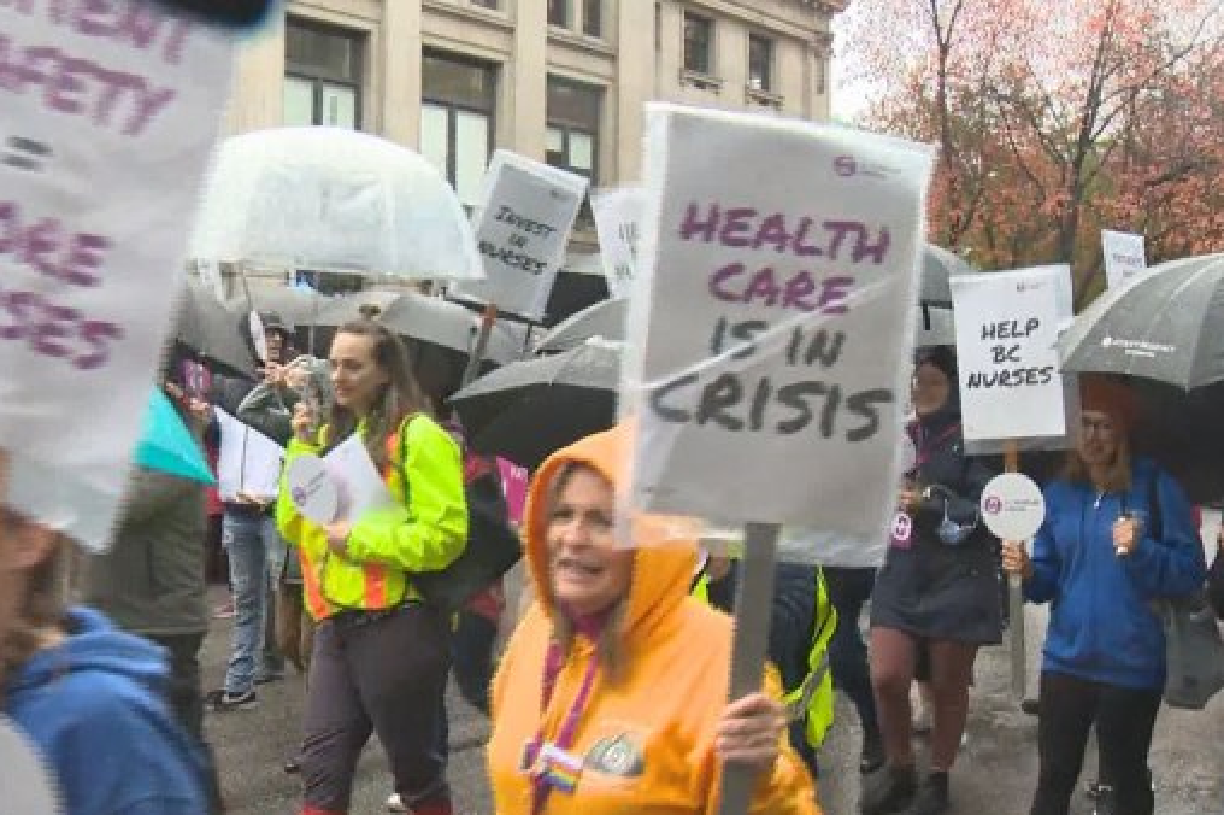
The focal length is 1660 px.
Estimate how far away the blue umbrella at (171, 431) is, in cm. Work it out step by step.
Endpoints: (133, 458), (215, 480)
True size ≈ 22.1 cm
Size in pixels = √((215 − 133)² + (480 − 458)²) = 85 px
Distance from the camera = focal length × true size ÷ size in pixels = 1660 × 22.1 ÷ 85 = 431.6 cm
